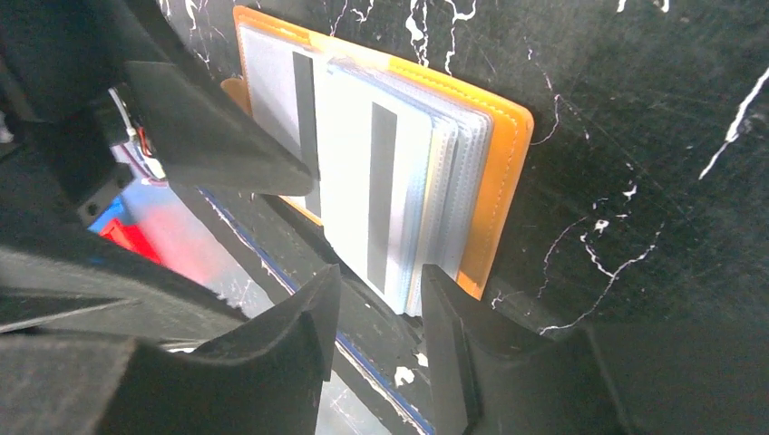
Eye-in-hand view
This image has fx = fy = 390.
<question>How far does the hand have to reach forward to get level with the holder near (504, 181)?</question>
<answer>1.1 cm.</answer>
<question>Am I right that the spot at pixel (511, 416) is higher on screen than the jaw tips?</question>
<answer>No.</answer>
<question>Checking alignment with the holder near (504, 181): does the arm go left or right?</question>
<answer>Right.</answer>
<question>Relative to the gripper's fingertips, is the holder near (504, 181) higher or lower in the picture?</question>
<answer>Higher.</answer>
